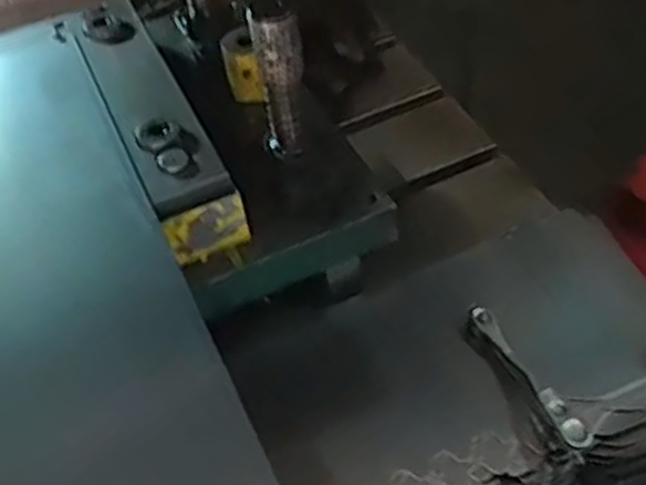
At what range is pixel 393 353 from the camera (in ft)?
2.491

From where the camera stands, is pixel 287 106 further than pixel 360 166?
No

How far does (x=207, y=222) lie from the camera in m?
0.694

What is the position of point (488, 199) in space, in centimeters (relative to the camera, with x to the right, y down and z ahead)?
(21.9, -5.6, 109.4)

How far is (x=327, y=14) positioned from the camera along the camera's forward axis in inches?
49.42

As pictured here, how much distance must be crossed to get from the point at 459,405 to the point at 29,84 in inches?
19.14

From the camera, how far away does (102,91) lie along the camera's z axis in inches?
30.14

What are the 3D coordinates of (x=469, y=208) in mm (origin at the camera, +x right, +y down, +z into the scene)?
(196, -45, 1108)

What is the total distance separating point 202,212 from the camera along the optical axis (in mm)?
688

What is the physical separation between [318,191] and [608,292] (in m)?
0.278

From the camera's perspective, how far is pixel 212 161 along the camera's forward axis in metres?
0.693

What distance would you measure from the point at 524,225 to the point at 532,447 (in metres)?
0.203

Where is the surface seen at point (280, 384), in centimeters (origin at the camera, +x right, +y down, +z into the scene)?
(-3.8, 12.8, 75.3)

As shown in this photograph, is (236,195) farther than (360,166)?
No

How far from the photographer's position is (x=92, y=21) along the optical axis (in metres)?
0.835

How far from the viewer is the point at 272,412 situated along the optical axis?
74.3 cm

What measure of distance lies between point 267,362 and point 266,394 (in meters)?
0.029

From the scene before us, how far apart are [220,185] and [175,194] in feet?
0.121

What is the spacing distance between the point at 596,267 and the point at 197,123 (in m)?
0.382

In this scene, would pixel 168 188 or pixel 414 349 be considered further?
pixel 414 349

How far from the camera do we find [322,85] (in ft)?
3.856
